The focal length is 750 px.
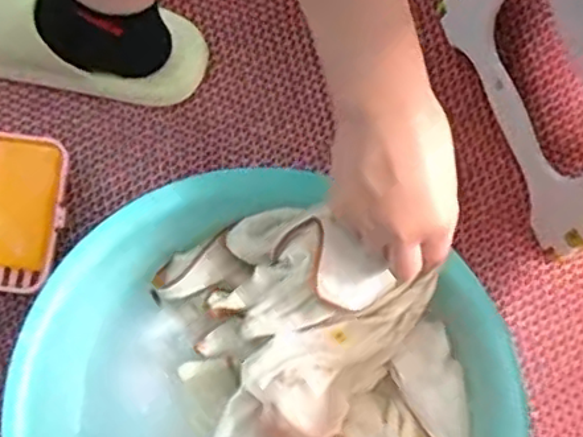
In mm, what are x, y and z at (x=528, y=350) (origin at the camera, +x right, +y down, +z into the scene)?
(194, 110, 633)

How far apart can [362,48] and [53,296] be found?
25.0 cm

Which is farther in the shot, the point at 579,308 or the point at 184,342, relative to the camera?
the point at 579,308

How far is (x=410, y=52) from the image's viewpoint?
39.1 cm

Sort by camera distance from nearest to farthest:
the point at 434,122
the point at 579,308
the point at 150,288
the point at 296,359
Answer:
the point at 434,122 → the point at 296,359 → the point at 150,288 → the point at 579,308

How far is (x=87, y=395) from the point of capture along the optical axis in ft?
1.669

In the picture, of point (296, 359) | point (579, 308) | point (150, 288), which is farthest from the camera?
point (579, 308)

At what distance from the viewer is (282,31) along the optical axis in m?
0.684

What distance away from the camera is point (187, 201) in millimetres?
506

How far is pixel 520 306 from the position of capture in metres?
0.641

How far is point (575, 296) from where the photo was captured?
25.36 inches

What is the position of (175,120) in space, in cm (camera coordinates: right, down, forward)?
(-10.3, -8.6, 65.7)

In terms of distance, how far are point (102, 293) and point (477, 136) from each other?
1.157ft

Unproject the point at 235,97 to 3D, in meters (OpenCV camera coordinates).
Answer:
(-0.050, -0.107, 0.667)

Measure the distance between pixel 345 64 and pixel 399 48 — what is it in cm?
2.8

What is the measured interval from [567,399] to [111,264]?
385 millimetres

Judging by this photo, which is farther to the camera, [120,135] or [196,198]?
[120,135]

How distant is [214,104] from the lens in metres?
0.664

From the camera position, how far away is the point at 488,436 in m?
0.495

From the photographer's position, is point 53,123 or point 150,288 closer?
point 150,288

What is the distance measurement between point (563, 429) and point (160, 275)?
34.7 cm

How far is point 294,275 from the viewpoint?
49.6 centimetres

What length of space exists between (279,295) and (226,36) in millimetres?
280
